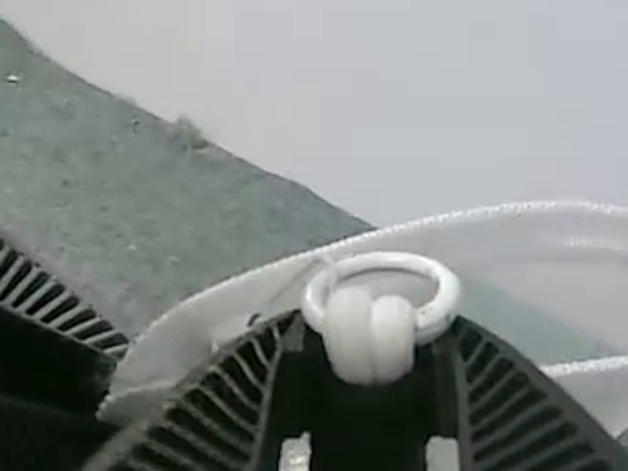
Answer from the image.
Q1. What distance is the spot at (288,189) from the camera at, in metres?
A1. Roughly 0.594 m.

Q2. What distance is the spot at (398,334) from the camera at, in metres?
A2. Roughly 0.124 m.

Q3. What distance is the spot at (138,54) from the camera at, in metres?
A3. Roughly 0.655 m.

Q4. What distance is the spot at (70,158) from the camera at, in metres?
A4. Roughly 0.578 m.

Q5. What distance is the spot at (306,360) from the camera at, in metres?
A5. Roughly 0.126 m.

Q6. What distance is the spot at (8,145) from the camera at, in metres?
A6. Roughly 0.578 m.

